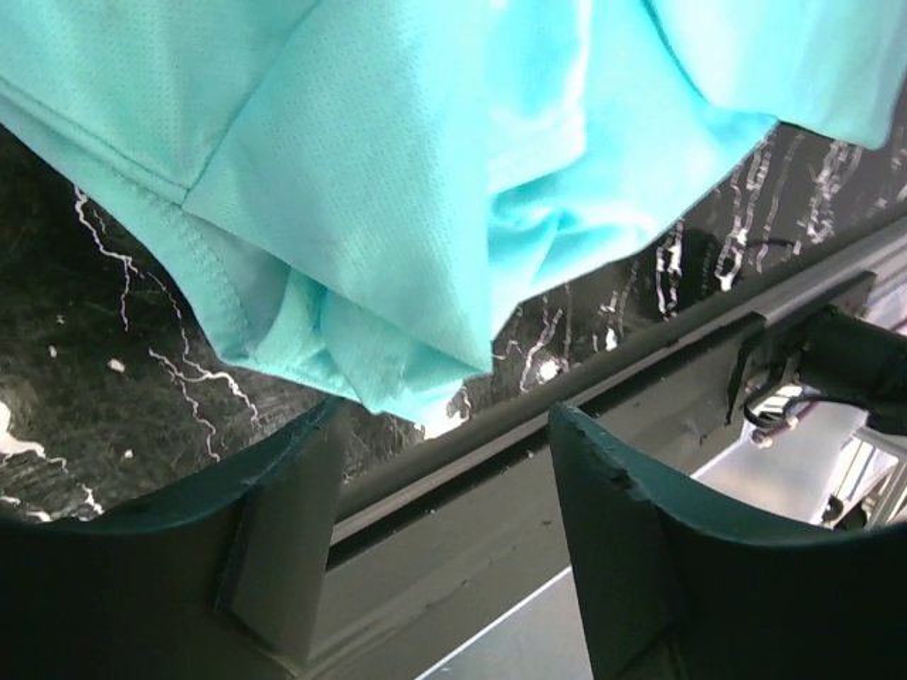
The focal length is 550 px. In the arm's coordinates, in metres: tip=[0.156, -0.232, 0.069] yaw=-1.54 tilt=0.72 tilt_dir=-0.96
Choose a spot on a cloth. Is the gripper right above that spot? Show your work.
Cloth: pixel (357, 177)
Where the gripper would land: (409, 384)
Gap right in the picture ~ -0.011 m
Gap up in the picture ~ 0.060 m
Picture right, in the arm's axes = (cos(yaw), sin(yaw)) = (cos(-1.54), sin(-1.54)) = (0.031, -1.000)
Picture up, in the arm's axes = (-sin(yaw), cos(yaw)) = (1.000, 0.031)
Move = gap right * picture right + gap up * picture up = -0.011 * (0.031, -1.000) + 0.060 * (1.000, 0.031) = (0.060, 0.013) m
Goal = tip + move = (0.156, -0.232) + (0.060, 0.013) = (0.216, -0.219) m
Distance to move = sqrt(0.060**2 + 0.013**2) = 0.061 m
Lined up (within 0.02 m)? 0.061 >= 0.02, so no
